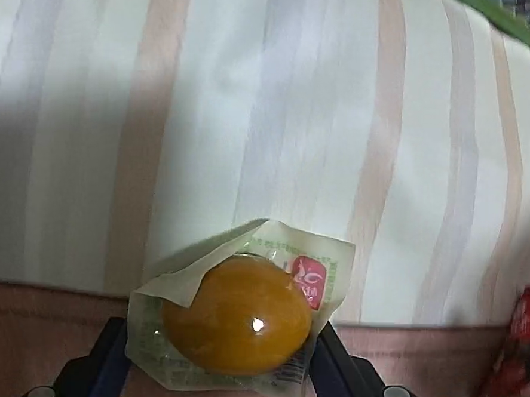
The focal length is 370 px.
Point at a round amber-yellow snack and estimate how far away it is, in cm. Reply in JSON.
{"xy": [237, 318], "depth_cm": 9.4}
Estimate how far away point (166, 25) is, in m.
0.106
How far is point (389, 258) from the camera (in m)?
0.123
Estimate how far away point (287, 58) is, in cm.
11.2
